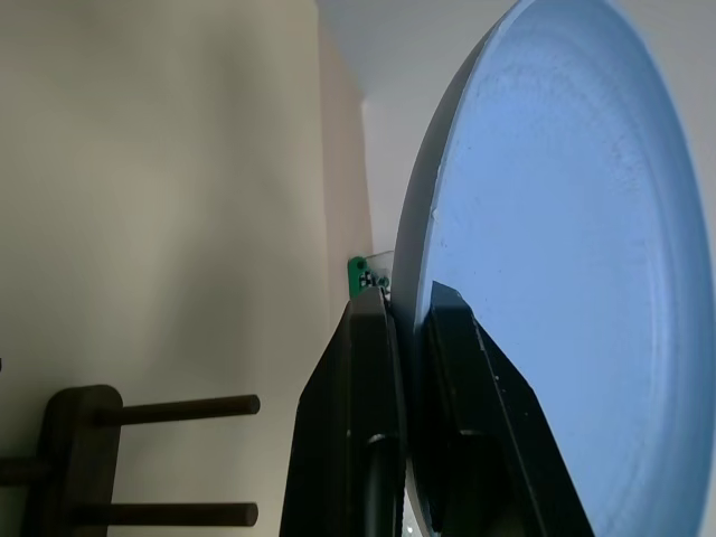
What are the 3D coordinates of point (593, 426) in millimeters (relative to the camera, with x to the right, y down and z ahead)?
(92, 61, 167)

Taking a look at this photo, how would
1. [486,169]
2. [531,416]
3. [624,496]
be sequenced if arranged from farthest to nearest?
[624,496]
[486,169]
[531,416]

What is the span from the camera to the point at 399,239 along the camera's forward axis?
86 mm

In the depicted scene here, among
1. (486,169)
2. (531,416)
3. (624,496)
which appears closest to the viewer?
(531,416)

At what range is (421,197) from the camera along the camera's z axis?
0.08m

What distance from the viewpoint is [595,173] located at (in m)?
0.17

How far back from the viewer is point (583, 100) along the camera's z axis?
0.16 metres

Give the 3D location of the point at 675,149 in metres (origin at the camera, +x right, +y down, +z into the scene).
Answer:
(0.142, -0.052, 0.193)

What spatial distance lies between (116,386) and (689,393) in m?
0.27

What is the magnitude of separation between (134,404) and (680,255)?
0.28 meters

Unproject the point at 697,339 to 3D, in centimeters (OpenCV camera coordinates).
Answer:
(15.5, 3.2, 19.6)

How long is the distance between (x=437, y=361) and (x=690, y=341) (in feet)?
0.62

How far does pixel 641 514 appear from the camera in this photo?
16.4 cm

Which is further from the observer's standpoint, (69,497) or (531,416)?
(69,497)

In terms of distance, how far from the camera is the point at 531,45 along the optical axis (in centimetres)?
13.5

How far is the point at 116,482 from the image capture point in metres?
0.21

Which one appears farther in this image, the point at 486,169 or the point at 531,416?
the point at 486,169

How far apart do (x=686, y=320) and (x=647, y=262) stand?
0.03m

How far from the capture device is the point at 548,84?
14.6cm

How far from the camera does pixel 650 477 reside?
17.4 centimetres

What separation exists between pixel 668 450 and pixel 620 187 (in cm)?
11.1

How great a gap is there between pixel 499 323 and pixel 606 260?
0.08 m
